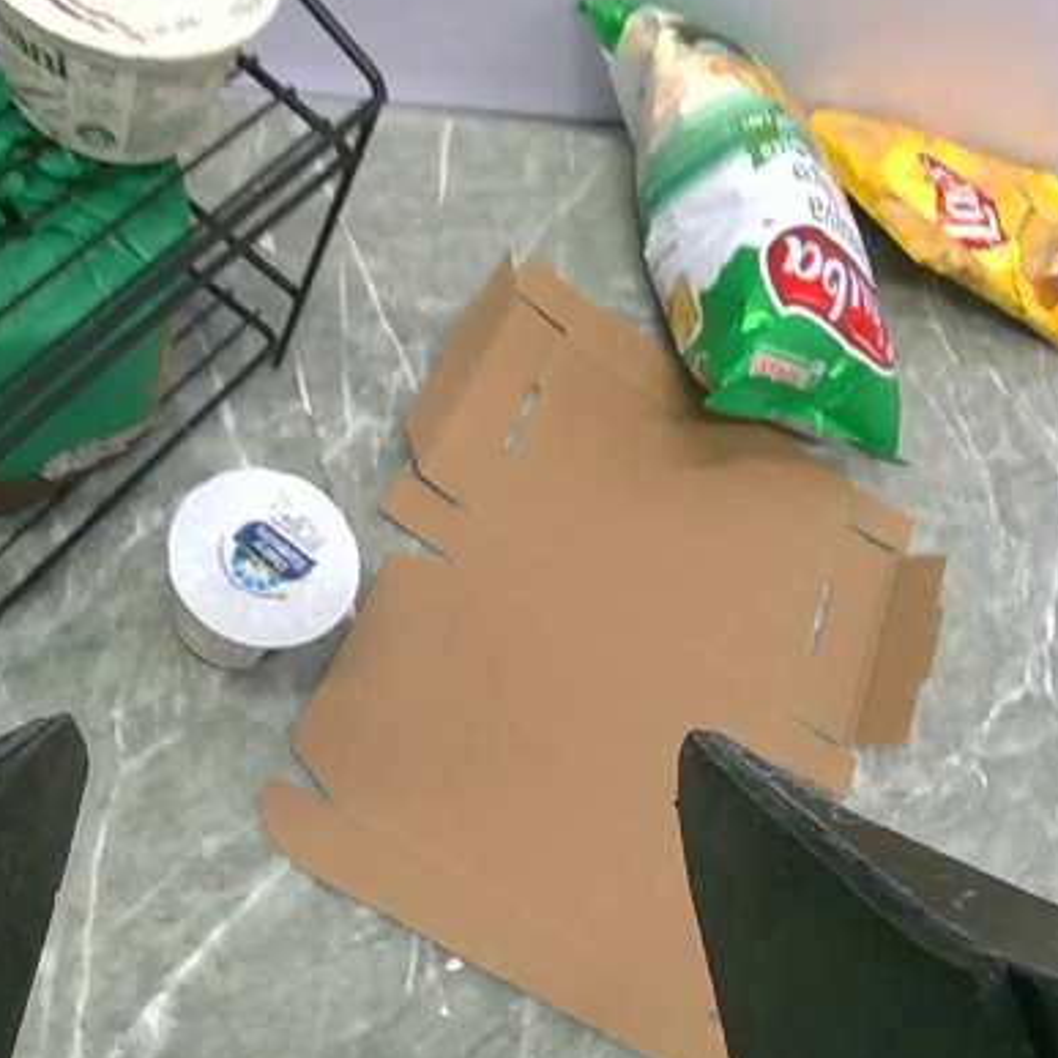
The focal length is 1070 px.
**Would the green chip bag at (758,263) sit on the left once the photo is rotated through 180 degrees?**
yes

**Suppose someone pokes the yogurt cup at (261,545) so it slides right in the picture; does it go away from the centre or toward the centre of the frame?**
toward the centre

